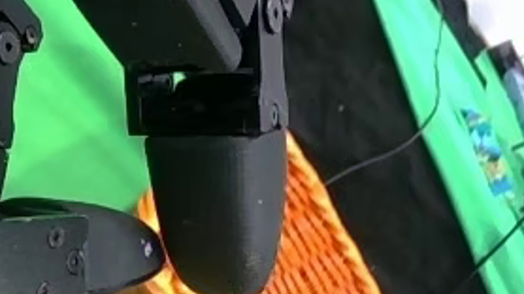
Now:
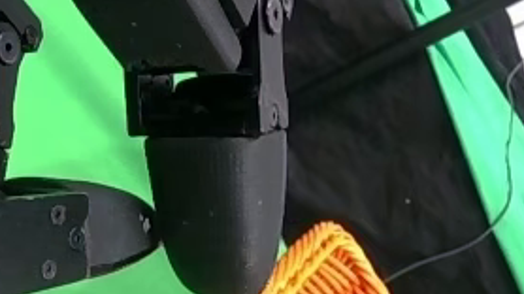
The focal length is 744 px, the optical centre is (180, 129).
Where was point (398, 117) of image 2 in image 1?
[331, 26]
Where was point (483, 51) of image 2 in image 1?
out of view
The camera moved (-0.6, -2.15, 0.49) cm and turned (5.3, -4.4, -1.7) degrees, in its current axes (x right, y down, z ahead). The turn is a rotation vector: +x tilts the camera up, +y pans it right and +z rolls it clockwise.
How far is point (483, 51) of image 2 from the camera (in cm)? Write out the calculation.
Same point in image 1: out of view, so can't triangulate
Depth ≈ 103.7 cm
